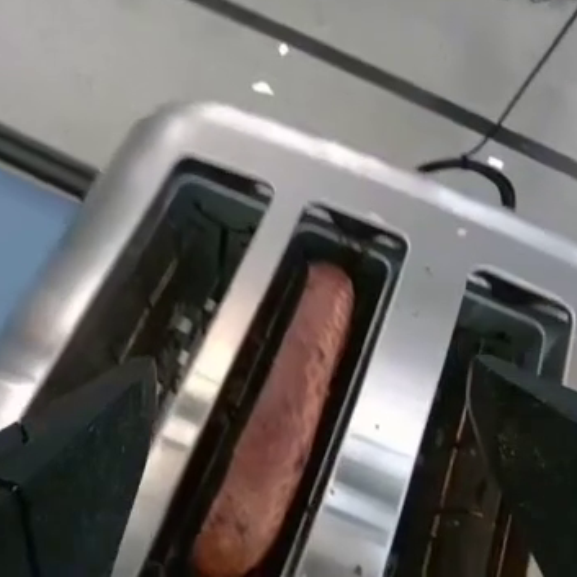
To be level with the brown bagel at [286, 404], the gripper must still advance 0.030 meters.
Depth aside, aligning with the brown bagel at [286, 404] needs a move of 0.003 meters left and 0.027 meters down.
